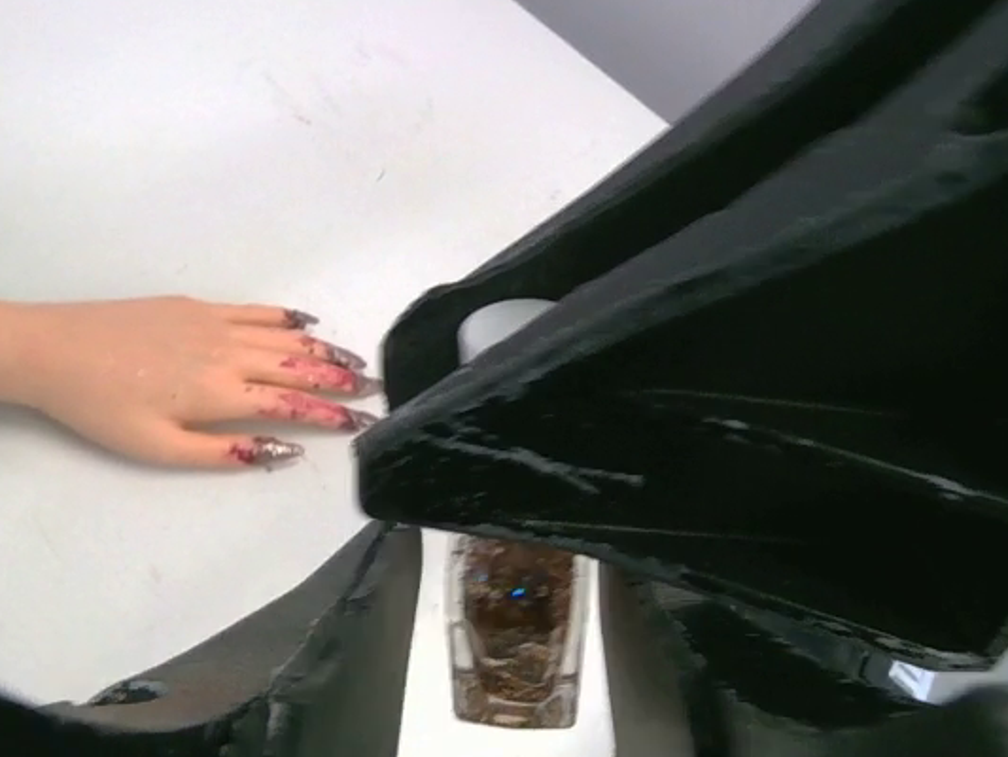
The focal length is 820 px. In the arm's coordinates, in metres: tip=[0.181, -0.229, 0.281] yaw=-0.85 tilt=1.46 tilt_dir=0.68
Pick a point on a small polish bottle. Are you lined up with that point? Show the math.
Small polish bottle: at (517, 581)
Where the gripper would land if lowered vertically: (504, 539)
Gap right in the image ≈ -0.005 m
Gap up in the image ≈ -0.018 m
Image right, in the arm's axes = (cos(yaw), sin(yaw)) = (cos(-0.85), sin(-0.85)) = (0.660, -0.751)
Image up, in the arm's axes = (-sin(yaw), cos(yaw)) = (0.751, 0.660)
Move = gap right × image right + gap up × image up = -0.005 × (0.660, -0.751) + (-0.018) × (0.751, 0.660) = (-0.017, -0.008) m
Goal = tip + move = (0.181, -0.229) + (-0.017, -0.008) = (0.164, -0.237) m
Distance to move = √((-0.017)² + (-0.008)²) = 0.019 m
Lined up (within 0.02 m)? 0.019 < 0.02, so yes
